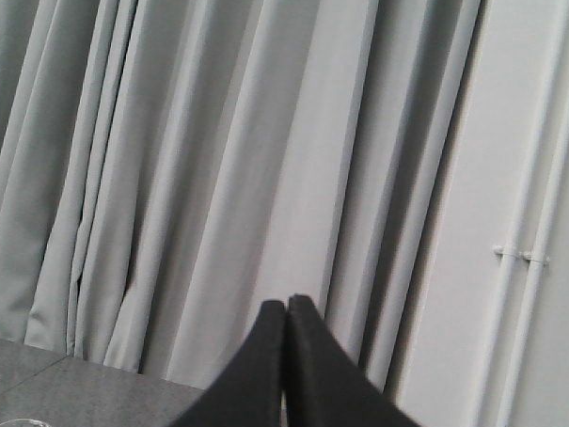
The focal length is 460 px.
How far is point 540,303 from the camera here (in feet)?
2.435

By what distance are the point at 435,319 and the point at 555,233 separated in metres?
0.233

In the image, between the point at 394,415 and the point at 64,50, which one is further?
the point at 64,50

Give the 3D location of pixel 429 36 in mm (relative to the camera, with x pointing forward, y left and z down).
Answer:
(814, -257, -315)

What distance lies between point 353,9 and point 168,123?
0.373m

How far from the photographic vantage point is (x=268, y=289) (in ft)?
2.691

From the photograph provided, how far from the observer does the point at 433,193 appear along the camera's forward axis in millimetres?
817

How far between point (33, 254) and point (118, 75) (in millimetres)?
344

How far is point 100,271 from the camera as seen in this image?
79.1 cm

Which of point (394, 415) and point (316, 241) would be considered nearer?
point (394, 415)

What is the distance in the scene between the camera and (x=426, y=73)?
81.3 centimetres

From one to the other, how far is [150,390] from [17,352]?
0.747ft

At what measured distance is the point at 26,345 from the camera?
2.590 feet

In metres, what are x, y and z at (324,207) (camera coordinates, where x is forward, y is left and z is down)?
(0.787, -0.068, -0.011)

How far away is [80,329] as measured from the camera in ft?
2.572

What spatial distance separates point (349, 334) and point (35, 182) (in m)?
0.598

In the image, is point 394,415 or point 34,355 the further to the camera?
point 34,355

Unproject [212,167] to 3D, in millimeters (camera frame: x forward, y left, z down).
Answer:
(815, 128, -81)

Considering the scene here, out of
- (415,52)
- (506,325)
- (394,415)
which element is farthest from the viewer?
(415,52)

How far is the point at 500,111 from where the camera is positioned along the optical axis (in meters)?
0.756

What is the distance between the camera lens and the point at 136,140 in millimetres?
803

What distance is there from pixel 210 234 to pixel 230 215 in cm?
4.7

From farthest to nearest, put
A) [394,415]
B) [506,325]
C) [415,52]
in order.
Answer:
1. [415,52]
2. [506,325]
3. [394,415]
